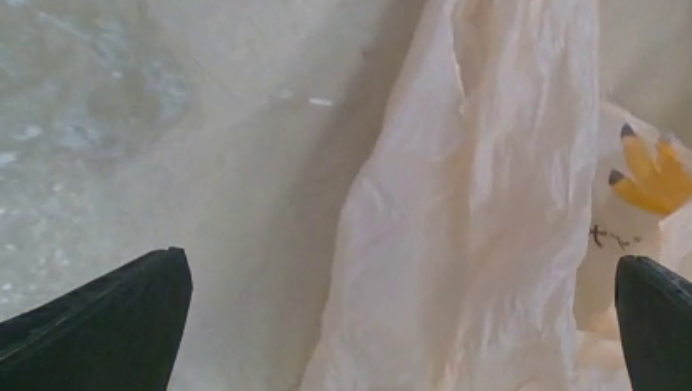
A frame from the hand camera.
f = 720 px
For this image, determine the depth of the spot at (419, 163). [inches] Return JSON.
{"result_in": 9.9}
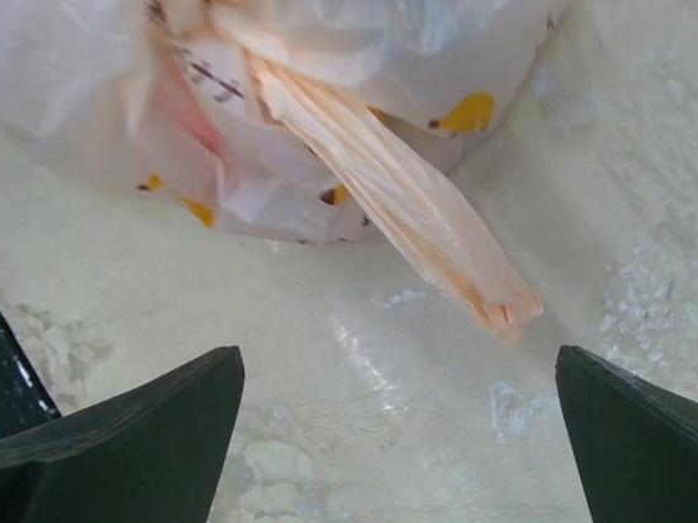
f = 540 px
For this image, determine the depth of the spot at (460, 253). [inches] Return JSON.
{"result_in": 7.5}
